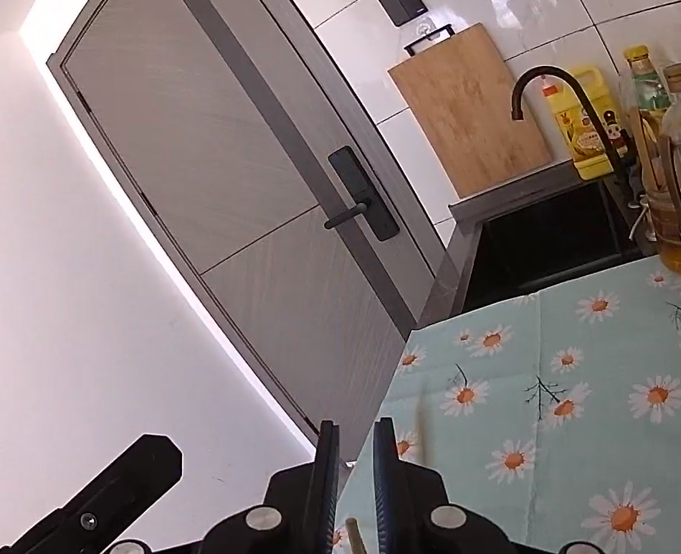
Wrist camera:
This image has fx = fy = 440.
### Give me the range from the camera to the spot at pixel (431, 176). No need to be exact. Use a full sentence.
The spot at pixel (431, 176) lies at roughly 43 inches from the camera.

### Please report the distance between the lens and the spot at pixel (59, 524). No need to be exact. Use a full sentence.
The estimated depth of the spot at pixel (59, 524) from the camera is 4 inches.

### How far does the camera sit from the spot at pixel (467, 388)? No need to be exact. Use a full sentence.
Judging by eye, the spot at pixel (467, 388) is 20 inches from the camera.

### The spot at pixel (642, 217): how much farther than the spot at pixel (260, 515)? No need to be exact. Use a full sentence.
The distance from the camera to the spot at pixel (642, 217) exceeds that to the spot at pixel (260, 515) by 20 inches.

